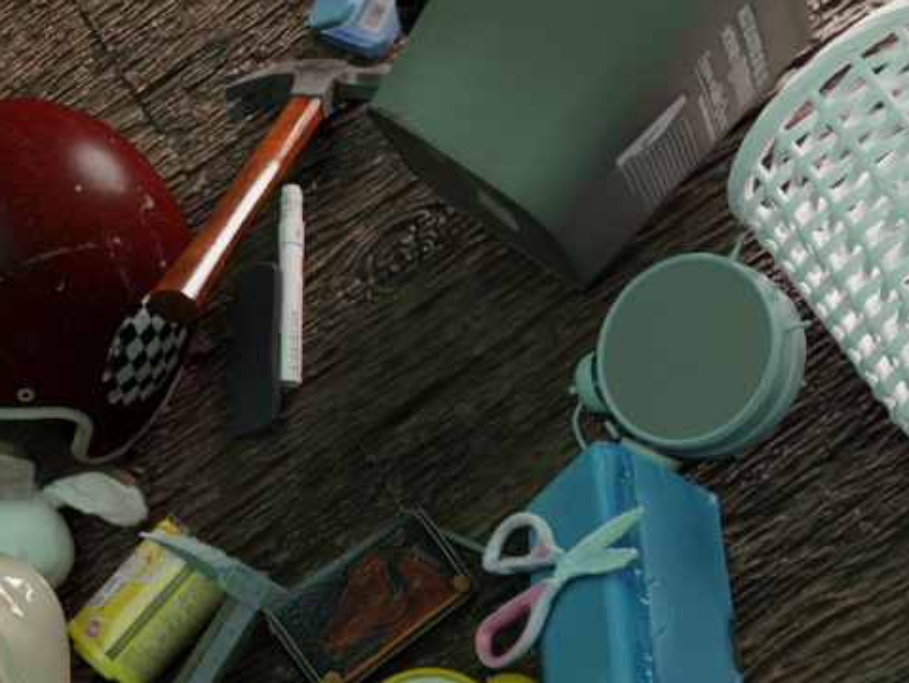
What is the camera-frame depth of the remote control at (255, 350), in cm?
118.5
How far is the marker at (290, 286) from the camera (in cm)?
119.5
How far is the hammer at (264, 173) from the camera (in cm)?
112.5
